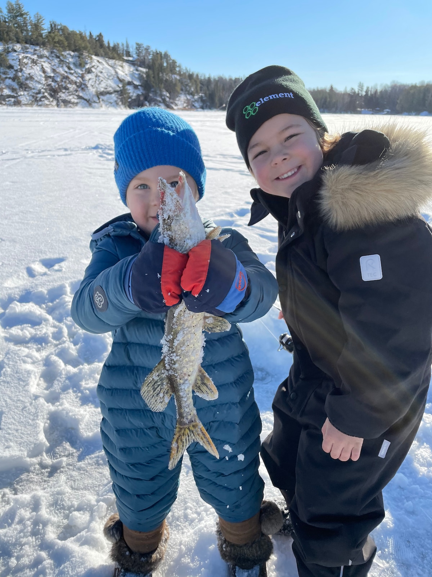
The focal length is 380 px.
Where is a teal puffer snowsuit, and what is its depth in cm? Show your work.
Position in the image: (157, 429)
Opposite edges: (129, 215), (226, 519)
Apparent span = √((226 - 129)² + (519 - 215)²) = 319 px
Physical span ≈ 60.9 cm
Depth = focal length · physical span / apparent span = 380 · 60.9 / 319 = 72.5 cm
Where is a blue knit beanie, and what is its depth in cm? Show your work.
Position in the image: (155, 147)
Opposite edges: (114, 145), (200, 149)
Apparent span = √((200 - 114)² + (149 - 145)²) = 86 px
Physical span ≈ 17.1 cm
Depth = focal length · physical span / apparent span = 380 · 17.1 / 86 = 75.6 cm
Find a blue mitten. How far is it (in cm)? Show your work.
Position in the image: (213, 279)
Opposite edges: (210, 240), (216, 314)
Apparent span = √((216 - 210)² + (314 - 240)²) = 74 px
Physical span ≈ 10.9 cm
Depth = focal length · physical span / apparent span = 380 · 10.9 / 74 = 56.0 cm
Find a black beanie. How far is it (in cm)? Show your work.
Position in the image: (268, 102)
Opposite edges: (226, 120), (305, 88)
Apparent span = √((305 - 226)² + (120 - 88)²) = 85 px
Physical span ≈ 17.6 cm
Depth = focal length · physical span / apparent span = 380 · 17.6 / 85 = 78.7 cm
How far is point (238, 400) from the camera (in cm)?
72.6
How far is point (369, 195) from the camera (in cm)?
58.2
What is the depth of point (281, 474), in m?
0.821
